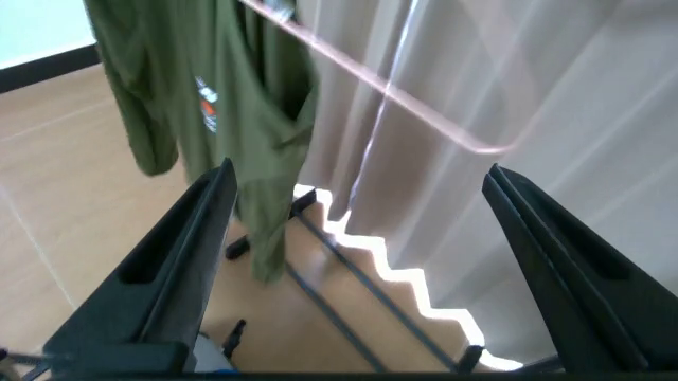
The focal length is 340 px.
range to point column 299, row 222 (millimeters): 1181
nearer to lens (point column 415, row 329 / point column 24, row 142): point column 415, row 329
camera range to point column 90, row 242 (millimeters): 1068
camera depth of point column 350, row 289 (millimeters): 1078
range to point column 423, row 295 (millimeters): 1084
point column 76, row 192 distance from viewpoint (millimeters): 1162
